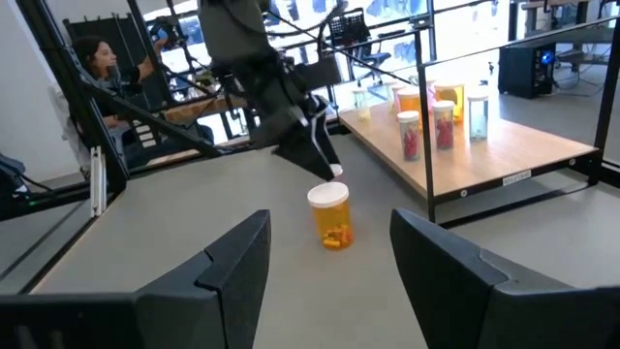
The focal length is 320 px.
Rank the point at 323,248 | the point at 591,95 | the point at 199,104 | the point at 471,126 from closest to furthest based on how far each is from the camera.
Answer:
the point at 323,248 < the point at 471,126 < the point at 199,104 < the point at 591,95

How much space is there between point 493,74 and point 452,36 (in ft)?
3.605

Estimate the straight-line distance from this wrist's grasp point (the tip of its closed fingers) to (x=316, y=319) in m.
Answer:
0.194

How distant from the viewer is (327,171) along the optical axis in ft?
1.217

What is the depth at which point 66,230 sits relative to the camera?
1.925 ft

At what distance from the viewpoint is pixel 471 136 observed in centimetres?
43.3

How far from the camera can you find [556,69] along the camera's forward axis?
330.5cm

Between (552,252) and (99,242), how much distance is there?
23.40 inches

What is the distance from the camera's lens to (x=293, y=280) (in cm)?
32.3

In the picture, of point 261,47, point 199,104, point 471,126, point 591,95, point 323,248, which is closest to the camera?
point 261,47

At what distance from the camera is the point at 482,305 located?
0.064 metres

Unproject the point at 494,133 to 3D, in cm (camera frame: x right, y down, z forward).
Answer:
(26.2, -5.6, 43.2)

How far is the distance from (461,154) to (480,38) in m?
4.529

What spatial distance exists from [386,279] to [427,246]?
0.229 m

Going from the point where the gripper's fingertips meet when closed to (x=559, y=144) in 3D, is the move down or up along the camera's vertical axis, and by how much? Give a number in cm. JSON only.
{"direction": "up", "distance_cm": 5.3}

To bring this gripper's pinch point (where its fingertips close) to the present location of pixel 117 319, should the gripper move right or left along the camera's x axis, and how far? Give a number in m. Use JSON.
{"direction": "left", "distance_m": 0.031}

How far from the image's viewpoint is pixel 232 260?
0.223ft

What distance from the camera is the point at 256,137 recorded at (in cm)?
33.2

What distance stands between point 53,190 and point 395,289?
0.833m

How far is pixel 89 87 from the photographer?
2.051 ft

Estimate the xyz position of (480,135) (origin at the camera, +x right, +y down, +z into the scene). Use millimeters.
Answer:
(239, -53, 426)

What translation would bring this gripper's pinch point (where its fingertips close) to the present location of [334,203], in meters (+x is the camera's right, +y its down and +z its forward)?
(0.020, 0.012, 0.220)

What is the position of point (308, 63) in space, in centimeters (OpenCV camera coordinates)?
(0.4, -13.4, 38.1)

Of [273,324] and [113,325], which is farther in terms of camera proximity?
[273,324]

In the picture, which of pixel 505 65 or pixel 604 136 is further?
pixel 505 65

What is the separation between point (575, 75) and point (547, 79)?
544 mm

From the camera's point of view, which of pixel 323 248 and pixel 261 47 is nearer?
pixel 261 47
